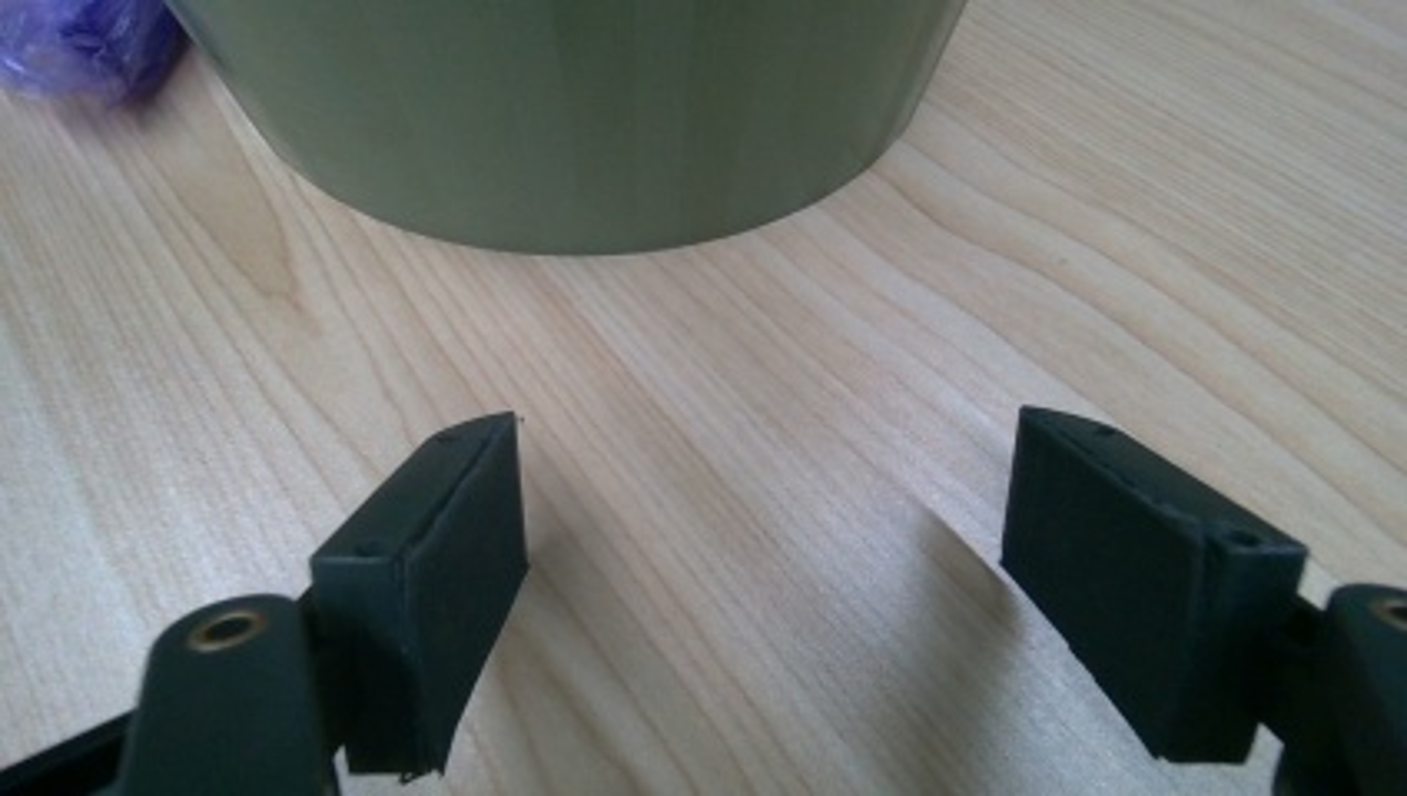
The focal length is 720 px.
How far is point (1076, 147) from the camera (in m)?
0.158
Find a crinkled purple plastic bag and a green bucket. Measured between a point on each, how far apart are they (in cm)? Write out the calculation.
Crinkled purple plastic bag: pixel (94, 48), depth ≈ 13.2 cm
Green bucket: pixel (529, 124), depth ≈ 10.6 cm
Difference in the image plane ≈ 8.9 cm
Depth difference = 13.2 - 10.6 = 2.6 cm
Straight-line distance = sqrt(difference in the image plane^2 + depth difference^2) = sqrt(8.9^2 + 2.6^2) = 9.3 cm
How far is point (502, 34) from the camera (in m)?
0.093
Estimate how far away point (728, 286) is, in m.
0.132
